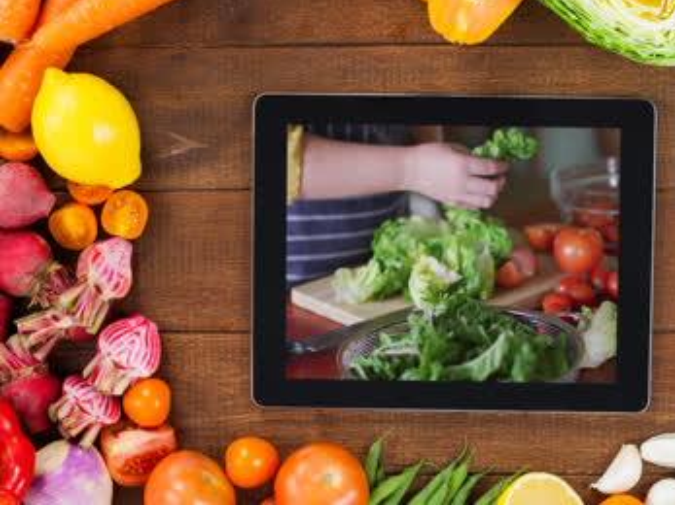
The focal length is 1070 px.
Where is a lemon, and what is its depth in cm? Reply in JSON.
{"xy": [86, 131], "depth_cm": 63.5}
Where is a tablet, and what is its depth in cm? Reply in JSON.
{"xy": [450, 253], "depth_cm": 67.7}
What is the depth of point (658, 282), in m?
0.692
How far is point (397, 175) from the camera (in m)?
0.677
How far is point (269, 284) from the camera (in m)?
0.683
